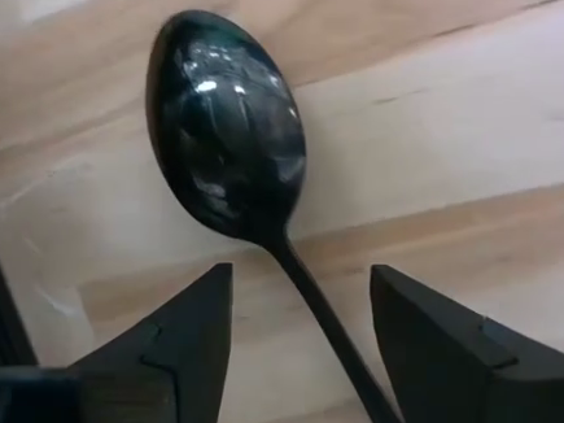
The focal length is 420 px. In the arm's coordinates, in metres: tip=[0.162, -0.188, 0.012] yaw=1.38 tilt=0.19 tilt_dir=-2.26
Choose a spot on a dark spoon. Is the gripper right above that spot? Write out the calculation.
Dark spoon: pixel (224, 121)
Where the gripper would land: (307, 261)
Offset right in the picture ≈ -0.021 m
Offset up in the picture ≈ 0.041 m
Picture right, in the arm's axes = (cos(yaw), sin(yaw)) = (cos(1.38), sin(1.38)) = (0.190, 0.982)
Picture up, in the arm's axes = (-sin(yaw), cos(yaw)) = (-0.982, 0.190)
Move = offset right × picture right + offset up × picture up = -0.021 × (0.190, 0.982) + 0.041 × (-0.982, 0.190) = (-0.044, -0.013) m
Goal = tip + move = (0.162, -0.188) + (-0.044, -0.013) = (0.118, -0.201) m
Length of the move = √((-0.044)² + (-0.013)²) = 0.046 m
Lined up (within 0.02 m)? 0.046 ≥ 0.02, so no
